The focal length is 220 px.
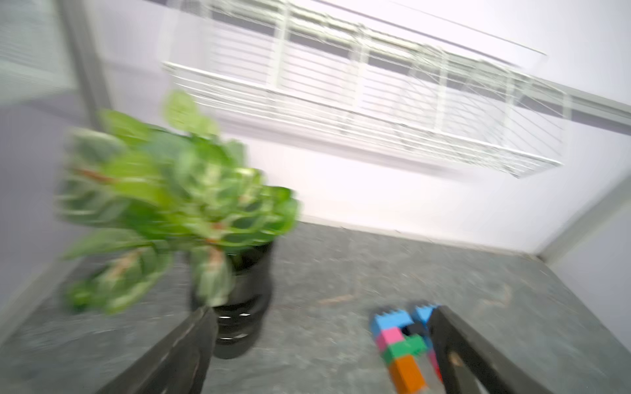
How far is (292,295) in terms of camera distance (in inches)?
15.53

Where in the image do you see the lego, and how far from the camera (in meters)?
(401, 341), 0.359 meters

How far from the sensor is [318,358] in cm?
33.2

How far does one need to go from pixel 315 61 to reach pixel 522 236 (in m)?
0.77

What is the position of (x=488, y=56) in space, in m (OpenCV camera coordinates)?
(0.310, -0.234, 0.402)

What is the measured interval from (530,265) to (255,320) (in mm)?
758

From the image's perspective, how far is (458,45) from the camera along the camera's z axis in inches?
15.43

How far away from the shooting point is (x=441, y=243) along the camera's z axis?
1.986ft

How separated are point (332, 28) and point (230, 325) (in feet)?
1.39

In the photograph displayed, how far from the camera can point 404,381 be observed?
1.045ft

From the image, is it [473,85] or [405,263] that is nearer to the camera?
[473,85]

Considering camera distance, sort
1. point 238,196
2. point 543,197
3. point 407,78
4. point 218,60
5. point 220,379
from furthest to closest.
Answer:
point 543,197 → point 407,78 → point 218,60 → point 220,379 → point 238,196

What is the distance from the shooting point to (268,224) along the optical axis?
0.624 feet

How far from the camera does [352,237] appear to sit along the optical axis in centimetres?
53.9

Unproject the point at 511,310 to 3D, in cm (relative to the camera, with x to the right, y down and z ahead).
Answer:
(42.4, 24.0, 48.6)

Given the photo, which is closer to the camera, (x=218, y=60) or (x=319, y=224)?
(x=218, y=60)

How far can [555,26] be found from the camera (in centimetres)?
37.7

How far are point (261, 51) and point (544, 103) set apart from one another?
55.9 centimetres
